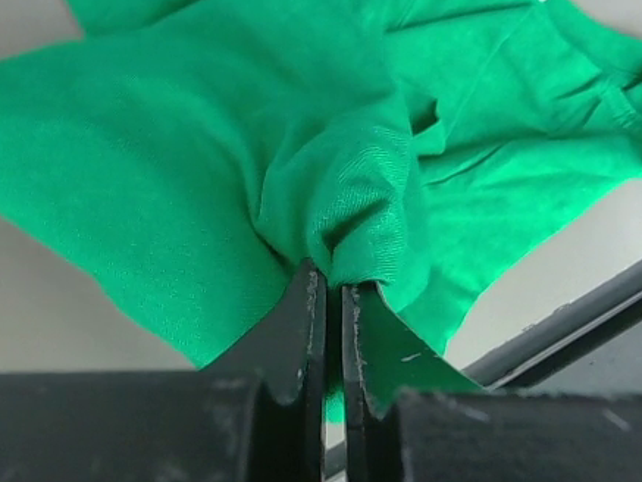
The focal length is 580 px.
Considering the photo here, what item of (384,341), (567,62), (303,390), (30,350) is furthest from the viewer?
(30,350)

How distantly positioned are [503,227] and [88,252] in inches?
7.99

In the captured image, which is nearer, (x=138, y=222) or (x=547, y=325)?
(x=138, y=222)

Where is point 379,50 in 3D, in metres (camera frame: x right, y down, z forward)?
(0.026, -0.083, 0.245)

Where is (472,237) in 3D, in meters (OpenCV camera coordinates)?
(0.079, -0.002, 0.300)

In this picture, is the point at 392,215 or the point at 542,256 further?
the point at 542,256

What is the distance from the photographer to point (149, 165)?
205 mm

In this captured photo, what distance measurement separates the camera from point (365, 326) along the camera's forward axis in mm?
99

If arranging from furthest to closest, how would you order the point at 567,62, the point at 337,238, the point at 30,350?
1. the point at 30,350
2. the point at 567,62
3. the point at 337,238

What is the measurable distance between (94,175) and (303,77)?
0.09 m

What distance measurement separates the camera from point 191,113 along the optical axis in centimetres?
22.0

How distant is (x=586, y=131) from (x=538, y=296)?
0.10 meters

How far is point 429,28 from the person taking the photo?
0.835 ft

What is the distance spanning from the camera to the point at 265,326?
9.9 cm

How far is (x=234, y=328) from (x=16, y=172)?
91 millimetres

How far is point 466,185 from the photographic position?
28.3 centimetres

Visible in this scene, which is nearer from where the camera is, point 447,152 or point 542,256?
point 447,152

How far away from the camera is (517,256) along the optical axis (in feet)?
1.03

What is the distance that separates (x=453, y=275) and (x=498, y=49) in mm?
119

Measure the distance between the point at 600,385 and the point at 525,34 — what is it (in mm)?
265

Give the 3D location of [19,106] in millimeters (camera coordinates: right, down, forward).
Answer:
(-105, -47, 197)

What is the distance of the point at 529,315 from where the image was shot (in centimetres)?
34.5

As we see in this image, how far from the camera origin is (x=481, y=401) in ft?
0.11
